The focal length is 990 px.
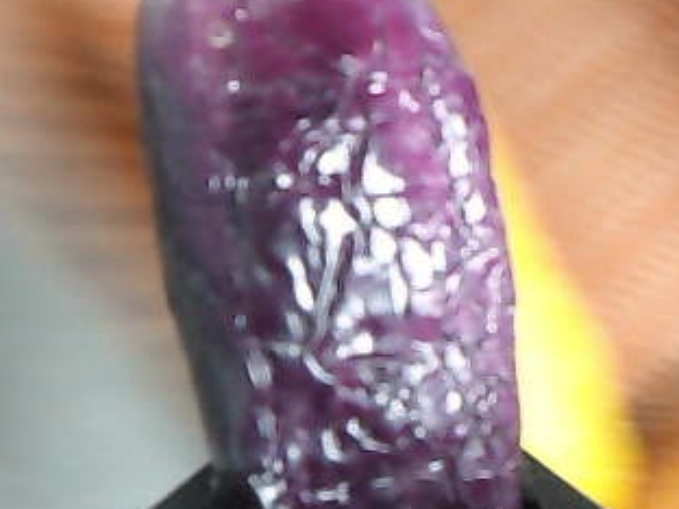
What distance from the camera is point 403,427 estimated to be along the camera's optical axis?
11.2 centimetres

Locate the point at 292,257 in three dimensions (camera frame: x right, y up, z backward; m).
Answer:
(-0.005, 0.000, -0.107)

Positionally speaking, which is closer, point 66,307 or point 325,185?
point 325,185

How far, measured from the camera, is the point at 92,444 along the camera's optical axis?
1.218ft

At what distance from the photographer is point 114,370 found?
0.386 m

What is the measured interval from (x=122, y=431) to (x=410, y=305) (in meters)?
0.288

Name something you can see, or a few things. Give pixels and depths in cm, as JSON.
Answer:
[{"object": "eggplant", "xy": [336, 303], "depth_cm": 10.9}]

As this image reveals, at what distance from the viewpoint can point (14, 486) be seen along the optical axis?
0.356m

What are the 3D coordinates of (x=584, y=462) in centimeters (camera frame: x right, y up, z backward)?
(7.2, -6.1, -28.8)

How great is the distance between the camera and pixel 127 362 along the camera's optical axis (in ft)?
1.280

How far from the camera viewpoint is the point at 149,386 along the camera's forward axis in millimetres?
388

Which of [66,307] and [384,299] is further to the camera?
[66,307]

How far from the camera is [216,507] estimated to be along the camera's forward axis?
4.82 inches

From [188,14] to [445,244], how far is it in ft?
0.126

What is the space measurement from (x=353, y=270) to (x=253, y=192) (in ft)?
0.045

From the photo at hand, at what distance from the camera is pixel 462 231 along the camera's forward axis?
11.2 cm
